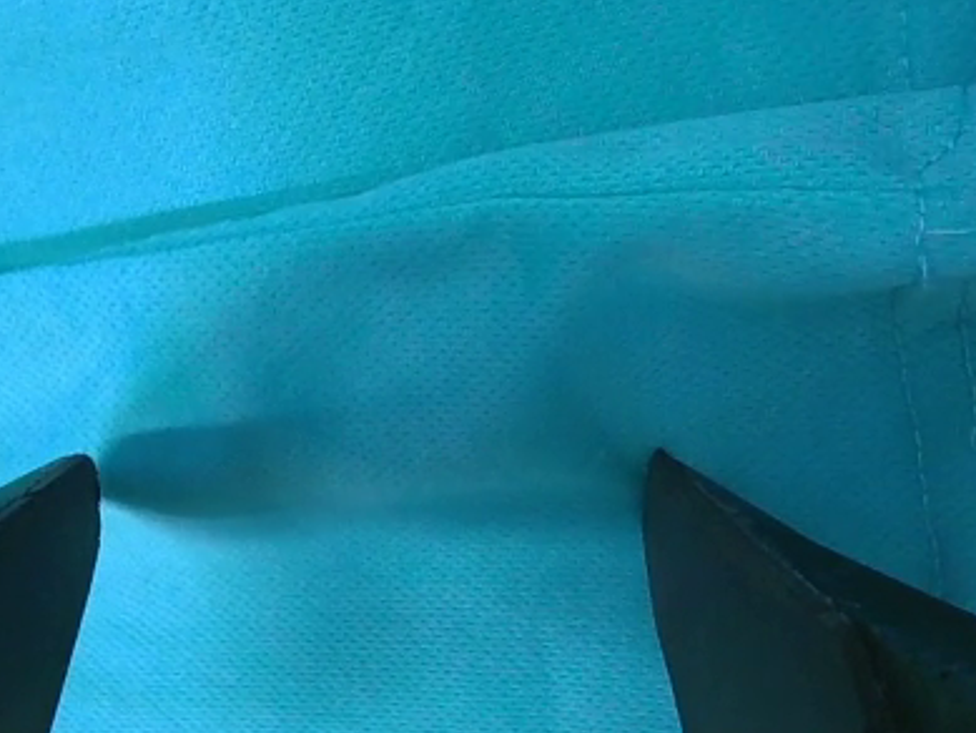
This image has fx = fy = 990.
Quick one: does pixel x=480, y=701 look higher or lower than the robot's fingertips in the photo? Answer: lower
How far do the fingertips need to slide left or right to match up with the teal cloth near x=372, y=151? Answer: 0.001 m right
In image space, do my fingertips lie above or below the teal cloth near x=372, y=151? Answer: below
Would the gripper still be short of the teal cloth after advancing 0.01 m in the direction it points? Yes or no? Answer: yes
